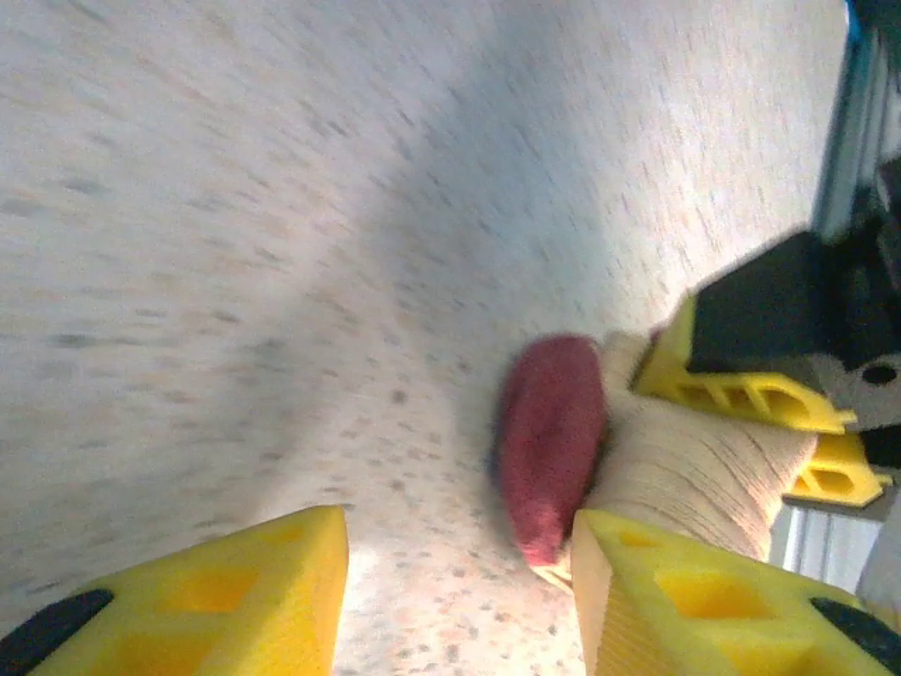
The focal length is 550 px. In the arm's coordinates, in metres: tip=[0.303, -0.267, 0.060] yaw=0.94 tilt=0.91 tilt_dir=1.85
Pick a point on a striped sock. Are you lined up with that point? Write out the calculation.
Striped sock: pixel (549, 444)
Going straight down, the gripper lands at: (331, 511)
Error right in the picture ≈ 0.053 m
Error up in the picture ≈ 0.017 m
Picture right, in the arm's axes = (cos(yaw), sin(yaw)) = (cos(0.94), sin(0.94)) = (0.590, 0.808)
Picture up, in the arm's axes = (-sin(yaw), cos(yaw)) = (-0.808, 0.590)
Move = error right × picture right + error up × picture up = 0.053 × (0.590, 0.808) + 0.017 × (-0.808, 0.590) = (0.018, 0.053) m
New position = tip + move = (0.303, -0.267) + (0.018, 0.053) = (0.321, -0.214) m
Length of the move = √(0.018² + 0.053²) = 0.056 m
Lined up (within 0.02 m)? 0.056 ≥ 0.02, so no
